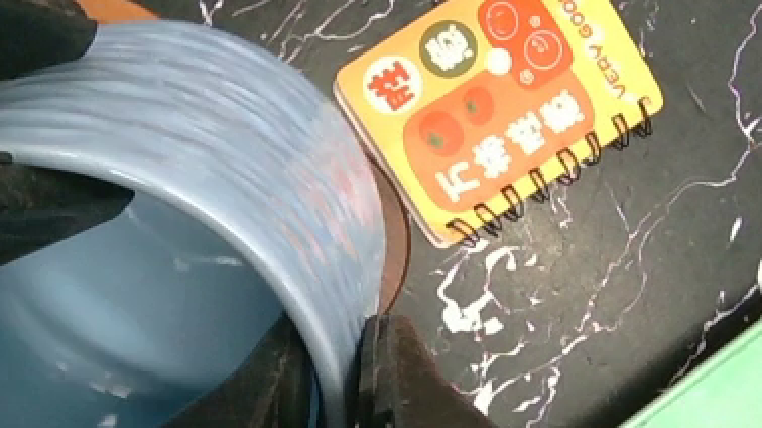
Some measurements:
How wide does the hand have to open to take the small orange patterned card? I need it in centimeters. Answer in JSON.
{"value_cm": 10.6}
What's the depth to the small orange patterned card? I need it in centimeters. Answer in JSON.
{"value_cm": 30.1}
